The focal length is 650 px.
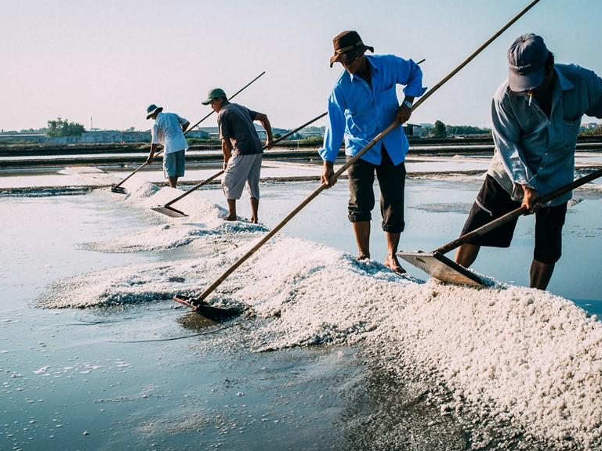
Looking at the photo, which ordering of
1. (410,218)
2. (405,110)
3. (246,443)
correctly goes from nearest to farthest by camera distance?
(246,443) < (405,110) < (410,218)

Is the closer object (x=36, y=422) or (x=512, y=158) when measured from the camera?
(x=36, y=422)

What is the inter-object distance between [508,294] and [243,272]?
1807 mm

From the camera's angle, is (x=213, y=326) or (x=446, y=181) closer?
(x=213, y=326)

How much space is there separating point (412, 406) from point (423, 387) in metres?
0.15

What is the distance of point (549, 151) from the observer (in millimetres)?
2698

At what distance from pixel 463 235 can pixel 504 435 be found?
3.87ft

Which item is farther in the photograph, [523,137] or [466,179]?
[466,179]

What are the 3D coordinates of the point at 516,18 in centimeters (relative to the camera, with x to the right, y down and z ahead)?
(102, -98, 313)

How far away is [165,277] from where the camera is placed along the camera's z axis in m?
3.93

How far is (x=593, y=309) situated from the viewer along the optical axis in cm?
301

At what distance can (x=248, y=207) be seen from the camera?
303 inches

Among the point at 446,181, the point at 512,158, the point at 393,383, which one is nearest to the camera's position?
the point at 393,383

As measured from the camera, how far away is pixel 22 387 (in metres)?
2.29

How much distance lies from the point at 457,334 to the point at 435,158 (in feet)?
56.4

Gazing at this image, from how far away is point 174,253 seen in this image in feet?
15.8

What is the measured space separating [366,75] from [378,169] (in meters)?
0.54

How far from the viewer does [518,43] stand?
2497 millimetres

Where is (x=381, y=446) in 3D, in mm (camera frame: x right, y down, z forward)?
(226, 626, 1860)

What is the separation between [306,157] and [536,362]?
61.5 feet

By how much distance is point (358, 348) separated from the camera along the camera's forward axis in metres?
2.64

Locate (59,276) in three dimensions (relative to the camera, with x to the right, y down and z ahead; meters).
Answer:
(-1.52, 0.32, 4.06)

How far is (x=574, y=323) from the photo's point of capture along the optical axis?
82.5 inches
